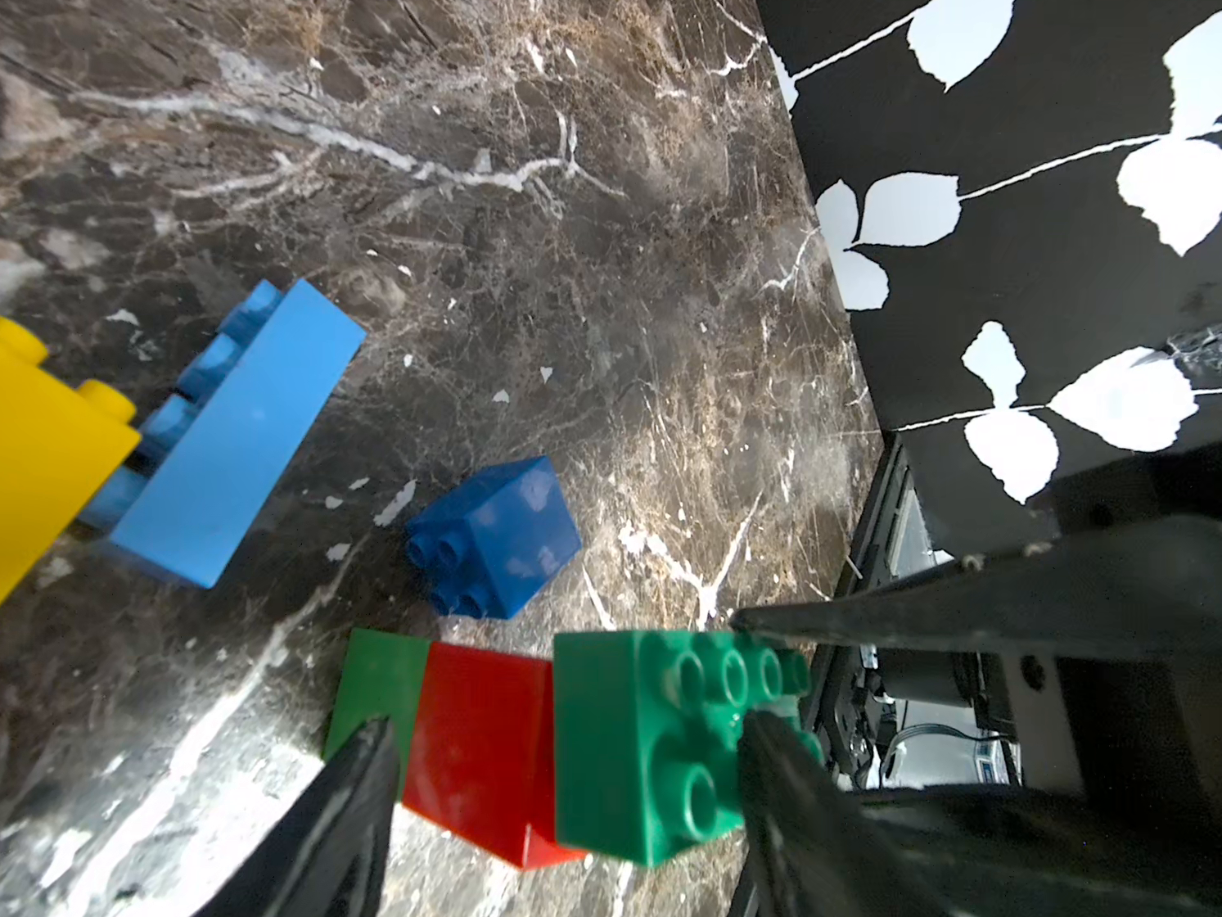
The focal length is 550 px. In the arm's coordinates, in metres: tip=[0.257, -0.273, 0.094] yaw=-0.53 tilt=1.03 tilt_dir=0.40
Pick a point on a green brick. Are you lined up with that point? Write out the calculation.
Green brick: at (656, 693)
Spot straight below the gripper: (559, 736)
Offset right in the picture ~ 0.007 m
Offset up in the picture ~ 0.006 m
Picture right, in the arm's axes = (cos(yaw), sin(yaw)) = (cos(-0.53), sin(-0.53)) = (0.863, -0.506)
Picture up, in the arm's axes = (-sin(yaw), cos(yaw)) = (0.506, 0.863)
Move = offset right * picture right + offset up * picture up = 0.007 * (0.863, -0.506) + 0.006 * (0.506, 0.863) = (0.009, 0.002) m
Goal = tip + move = (0.257, -0.273) + (0.009, 0.002) = (0.266, -0.271) m
Distance to move = sqrt(0.009**2 + 0.002**2) = 0.009 m
Lined up (within 0.02 m)? 0.009 < 0.02, so yes
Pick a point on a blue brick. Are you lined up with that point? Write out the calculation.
Blue brick: at (493, 539)
Spot straight below the gripper: (559, 736)
Offset right in the picture ~ 0.025 m, ignoring height (the point only appears left of the landing spot because of the viewpoint)
Offset up in the picture ~ 0.037 m
Picture right, in the arm's axes = (cos(yaw), sin(yaw)) = (cos(-0.53), sin(-0.53)) = (0.863, -0.506)
Picture up, in the arm's axes = (-sin(yaw), cos(yaw)) = (0.506, 0.863)
Move = offset right * picture right + offset up * picture up = 0.025 * (0.863, -0.506) + 0.037 * (0.506, 0.863) = (0.040, 0.019) m
Goal = tip + move = (0.257, -0.273) + (0.040, 0.019) = (0.297, -0.254) m
Distance to move = sqrt(0.040**2 + 0.019**2) = 0.044 m
Lined up (within 0.02 m)? 0.044 >= 0.02, so no
